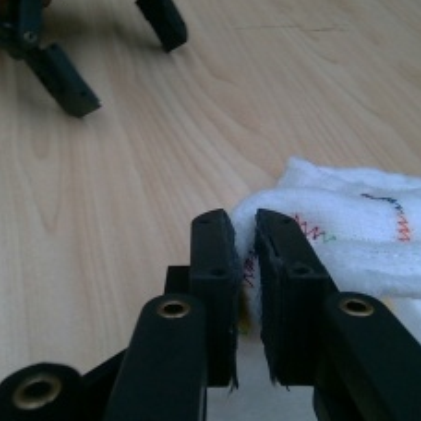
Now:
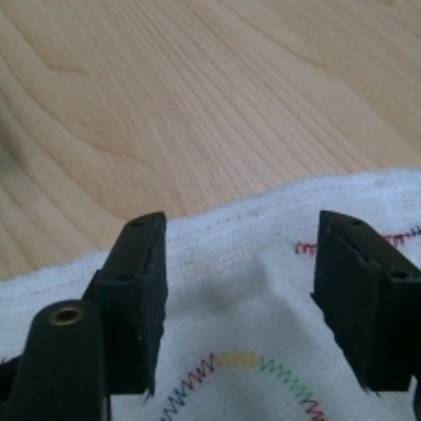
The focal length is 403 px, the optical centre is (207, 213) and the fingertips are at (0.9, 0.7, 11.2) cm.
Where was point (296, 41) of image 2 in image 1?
[365, 99]
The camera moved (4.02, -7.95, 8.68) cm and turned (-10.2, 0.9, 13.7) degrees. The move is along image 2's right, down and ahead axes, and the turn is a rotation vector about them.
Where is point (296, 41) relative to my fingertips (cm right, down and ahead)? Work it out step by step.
In image 1: (365, 99)
Lens distortion: small
Without the rotation = (365, 99) rotated by (10.2, -0.9, -13.7) degrees = (327, -19)
Parallax in y = -19 - 41 = -60 px
Pixels from centre = -19 - 213 = -232 px
Depth = (focal length * move down - pixels from centre * move ahead) / parallax = (403 * (-7.95) - (-232) * 8.68) / (-60) = (-3203.85 - (-2013.76)) / (-60) = -1190.09 / (-60) = 19.8 cm
Right of the camera = (x - centre x) * depth / focal length = (296 - 207) * 19.8 / 403 = 4.4 cm
Down from the camera = (y - centre y) * depth / focal length = (41 - 213) * 19.8 / 403 = -8.5 cm
Offset = (right, down, depth) - fingertips = (4.4, -8.5, 19.8) - (0.9, 0.7, 11.2) = (3.5, -9.2, 8.6) cm
Between the fingers? no
